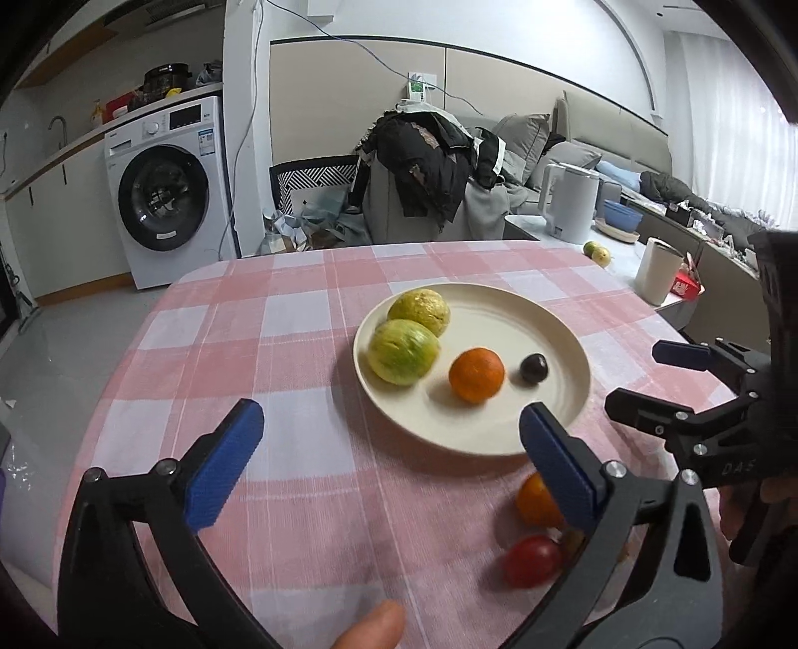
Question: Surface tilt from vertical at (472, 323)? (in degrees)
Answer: 84

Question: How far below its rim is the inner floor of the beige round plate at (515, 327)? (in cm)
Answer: 2.1

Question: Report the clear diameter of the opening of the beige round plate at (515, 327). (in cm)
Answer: 18.8

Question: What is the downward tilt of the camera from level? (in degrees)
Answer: 37

